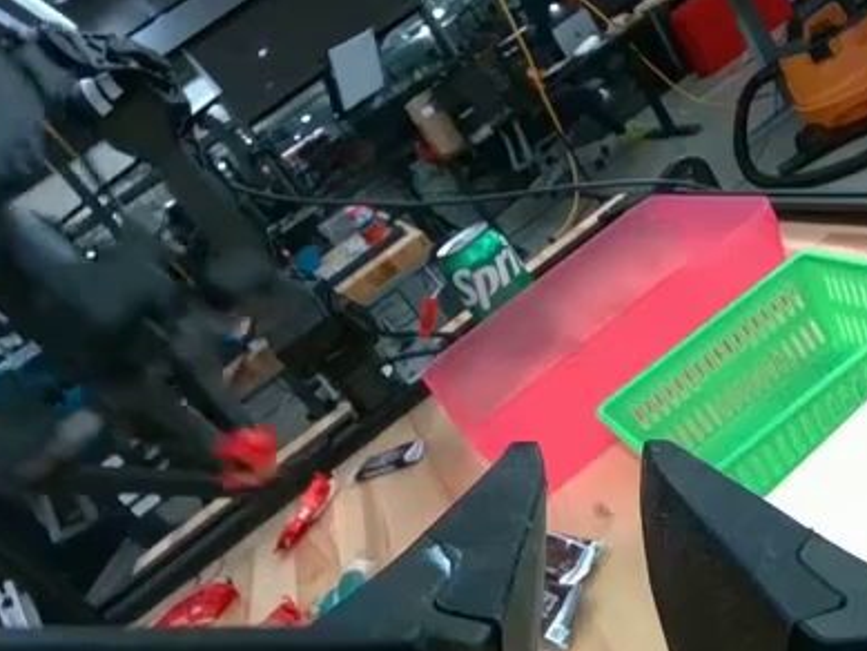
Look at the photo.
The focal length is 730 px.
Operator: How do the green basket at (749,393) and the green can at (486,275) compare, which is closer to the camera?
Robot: Closer: the green basket
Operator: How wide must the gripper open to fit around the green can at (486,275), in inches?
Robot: I'd put it at 2.5 in.
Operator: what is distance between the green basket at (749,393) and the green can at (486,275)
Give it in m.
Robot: That's roughly 0.295 m.
